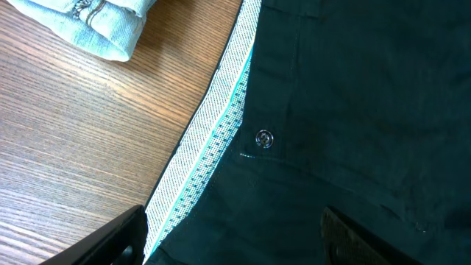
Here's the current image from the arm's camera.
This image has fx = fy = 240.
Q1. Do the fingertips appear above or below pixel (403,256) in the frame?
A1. Above.

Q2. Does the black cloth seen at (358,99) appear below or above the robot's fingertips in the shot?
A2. Above.

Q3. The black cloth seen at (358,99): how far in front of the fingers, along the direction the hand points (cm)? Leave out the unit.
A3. 13.9

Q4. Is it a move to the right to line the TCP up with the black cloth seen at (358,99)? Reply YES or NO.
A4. YES.

